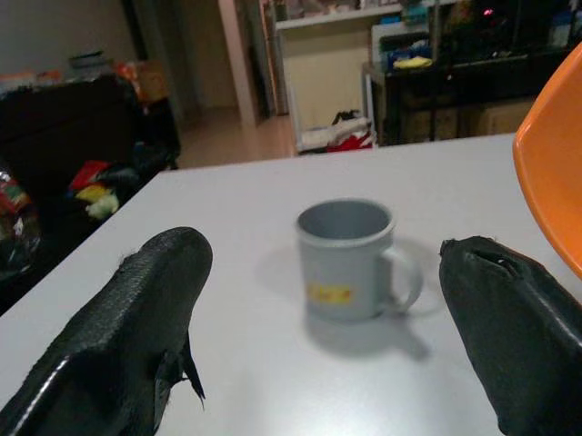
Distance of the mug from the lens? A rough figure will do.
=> 274 mm
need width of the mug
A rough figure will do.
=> 79 mm
